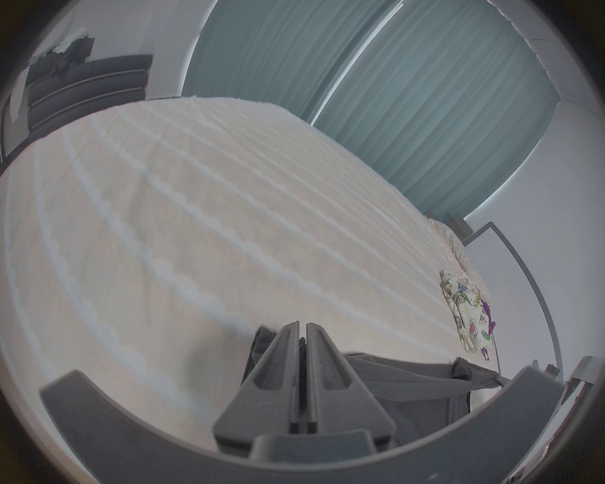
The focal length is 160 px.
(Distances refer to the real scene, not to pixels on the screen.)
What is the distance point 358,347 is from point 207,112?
2.174 feet

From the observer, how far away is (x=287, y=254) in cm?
21.1

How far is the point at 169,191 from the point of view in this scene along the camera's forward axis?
17.1 cm

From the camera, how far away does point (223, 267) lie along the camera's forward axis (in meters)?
0.16

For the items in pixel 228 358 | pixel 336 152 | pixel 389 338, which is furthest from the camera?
pixel 336 152

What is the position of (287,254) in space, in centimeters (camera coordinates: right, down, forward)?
(-1.8, 1.6, 21.2)

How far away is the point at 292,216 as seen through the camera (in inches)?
10.42

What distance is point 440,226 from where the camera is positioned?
1.09 m

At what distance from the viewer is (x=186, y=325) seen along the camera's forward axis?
0.11 m

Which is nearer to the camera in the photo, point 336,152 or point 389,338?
point 389,338

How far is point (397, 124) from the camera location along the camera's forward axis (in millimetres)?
1033

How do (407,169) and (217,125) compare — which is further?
(407,169)

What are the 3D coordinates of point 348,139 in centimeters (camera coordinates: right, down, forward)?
(40.2, -87.8, 123.9)

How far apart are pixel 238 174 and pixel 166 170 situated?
4.56 inches

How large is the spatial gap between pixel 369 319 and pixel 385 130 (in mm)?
1483

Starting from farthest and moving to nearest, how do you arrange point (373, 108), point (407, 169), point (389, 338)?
1. point (407, 169)
2. point (373, 108)
3. point (389, 338)

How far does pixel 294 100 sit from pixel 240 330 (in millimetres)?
1625

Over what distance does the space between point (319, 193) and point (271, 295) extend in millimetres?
268

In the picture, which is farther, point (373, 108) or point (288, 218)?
point (373, 108)

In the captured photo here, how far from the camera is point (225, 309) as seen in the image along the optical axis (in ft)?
0.44

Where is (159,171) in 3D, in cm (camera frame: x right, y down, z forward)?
(-20.2, -10.0, 17.7)

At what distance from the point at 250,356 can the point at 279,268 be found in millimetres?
100

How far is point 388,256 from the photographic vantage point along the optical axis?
358 mm
